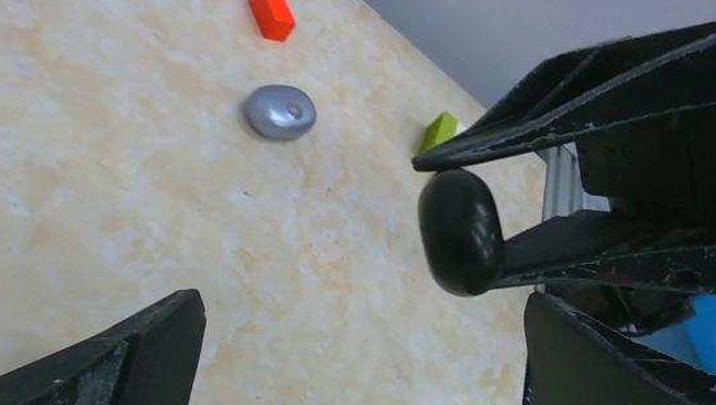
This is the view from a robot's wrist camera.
The estimated distance from the surface at (531, 157) to the surface at (533, 56) is 13 cm.
The estimated depth of the surface at (533, 56) from the camera is 76 cm.
Relative to the camera, the surface at (518, 24) sits at a depth of 75 cm.
The camera sees the surface at (531, 157) at a depth of 76 cm.
The estimated depth of the surface at (11, 156) from the camera is 35 cm.
